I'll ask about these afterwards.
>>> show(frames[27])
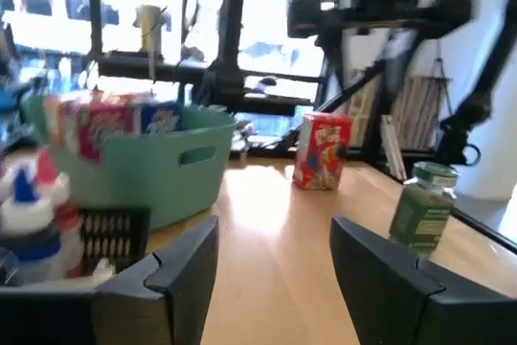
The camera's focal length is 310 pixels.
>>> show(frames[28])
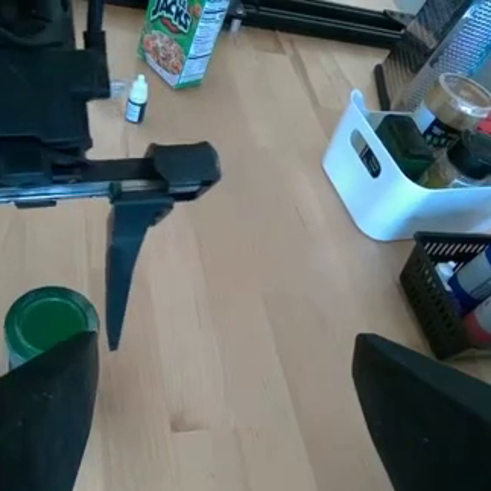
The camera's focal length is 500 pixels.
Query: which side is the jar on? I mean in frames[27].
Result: right
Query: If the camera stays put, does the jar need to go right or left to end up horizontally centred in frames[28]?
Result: right
